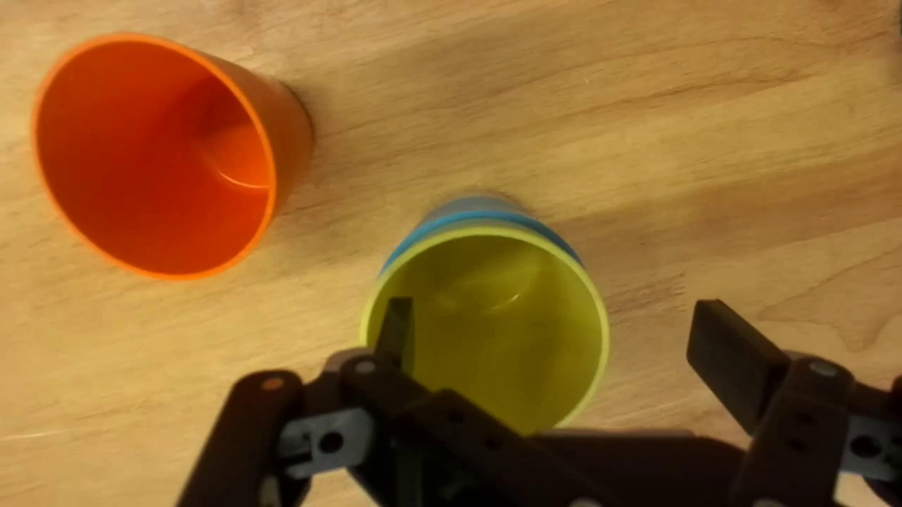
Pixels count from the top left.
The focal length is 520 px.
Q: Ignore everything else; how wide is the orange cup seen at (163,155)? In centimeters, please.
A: 7.9 cm.
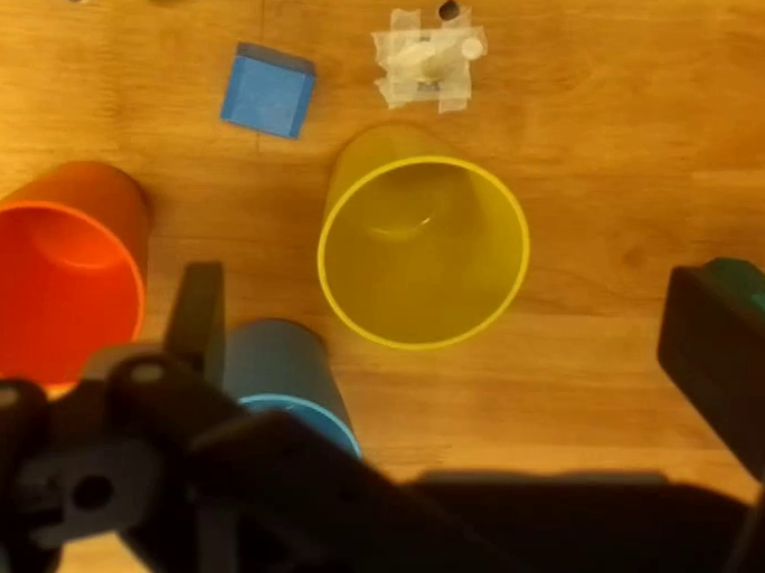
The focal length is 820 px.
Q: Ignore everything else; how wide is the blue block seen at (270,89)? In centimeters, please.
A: 3.4 cm.
